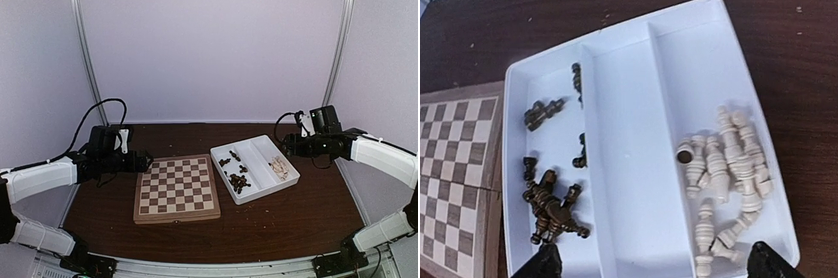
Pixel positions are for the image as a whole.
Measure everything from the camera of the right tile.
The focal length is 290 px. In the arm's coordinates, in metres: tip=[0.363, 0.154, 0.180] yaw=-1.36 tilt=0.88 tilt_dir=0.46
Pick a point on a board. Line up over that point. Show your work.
Board: pixel (446, 177)
Where the gripper would land: (704, 241)
Offset right in the image ≈ -0.337 m
Offset up in the image ≈ 0.059 m
Image right, in the arm's axes = (cos(yaw), sin(yaw)) = (cos(-1.36), sin(-1.36)) = (0.209, -0.978)
Image up, in the arm's axes = (-sin(yaw), cos(yaw)) = (0.978, 0.209)
Move = offset right · image right + offset up · image up = -0.337 · (0.209, -0.978) + 0.059 · (0.978, 0.209) = (-0.013, 0.342) m
Target = tip + move = (0.363, 0.154) + (-0.013, 0.342) = (0.350, 0.496) m
Length of the move = √((-0.013)² + 0.342²) = 0.342 m
Lined up before moving (within 0.02 m)? 0.342 ≥ 0.02, so no
